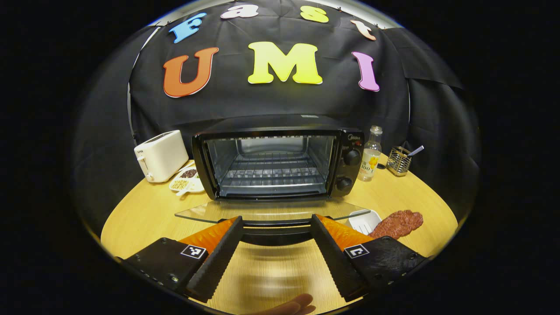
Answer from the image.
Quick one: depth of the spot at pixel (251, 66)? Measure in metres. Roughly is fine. ~0.47 metres
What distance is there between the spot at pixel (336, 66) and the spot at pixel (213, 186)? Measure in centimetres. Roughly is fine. ~75 centimetres
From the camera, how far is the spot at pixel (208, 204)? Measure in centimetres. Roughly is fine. ~30 centimetres
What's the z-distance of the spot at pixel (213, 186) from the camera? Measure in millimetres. ~271 millimetres
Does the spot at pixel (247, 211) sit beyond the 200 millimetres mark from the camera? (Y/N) Y
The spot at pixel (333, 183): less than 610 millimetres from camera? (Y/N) Y
